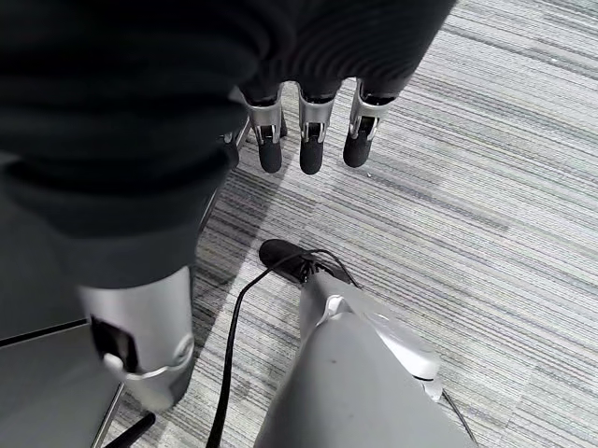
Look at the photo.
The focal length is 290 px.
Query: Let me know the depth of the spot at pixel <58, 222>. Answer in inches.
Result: ~2.3 inches
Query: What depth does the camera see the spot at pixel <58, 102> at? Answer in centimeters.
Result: ~4.8 centimeters
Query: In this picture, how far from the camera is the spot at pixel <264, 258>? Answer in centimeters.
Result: ~57.4 centimeters
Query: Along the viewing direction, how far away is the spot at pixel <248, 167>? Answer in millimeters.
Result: ~618 millimeters
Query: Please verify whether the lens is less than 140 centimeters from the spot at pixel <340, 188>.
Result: Yes
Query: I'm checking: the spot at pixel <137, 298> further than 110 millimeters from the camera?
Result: No
